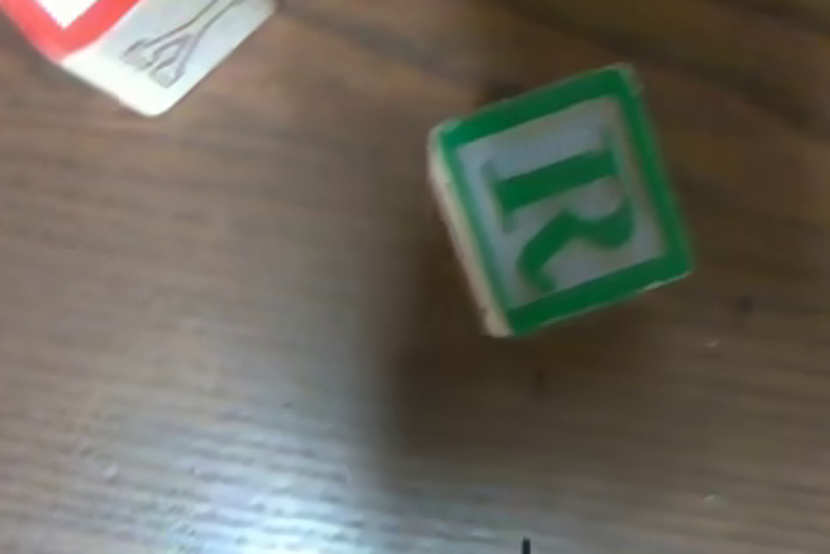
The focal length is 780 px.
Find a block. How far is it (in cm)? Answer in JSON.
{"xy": [550, 179], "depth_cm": 10.3}
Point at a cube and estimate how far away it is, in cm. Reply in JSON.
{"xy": [136, 17], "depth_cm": 10.1}
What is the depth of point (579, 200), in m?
0.104
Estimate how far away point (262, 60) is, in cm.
12.9
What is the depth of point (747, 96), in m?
0.133
